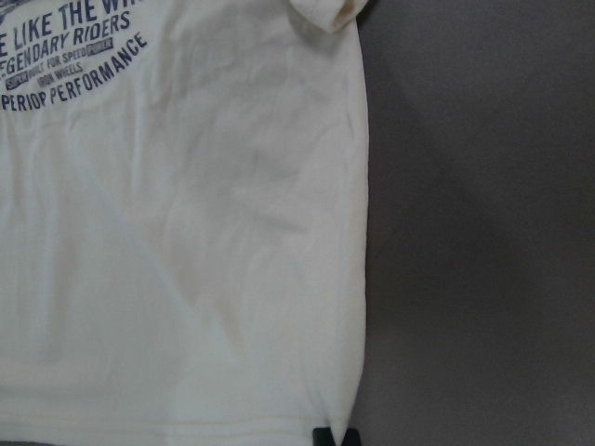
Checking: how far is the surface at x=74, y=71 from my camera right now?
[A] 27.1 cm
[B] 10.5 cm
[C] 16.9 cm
A
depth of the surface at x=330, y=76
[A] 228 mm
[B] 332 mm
A
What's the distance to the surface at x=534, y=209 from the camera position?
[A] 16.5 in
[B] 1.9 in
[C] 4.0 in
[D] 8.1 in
D
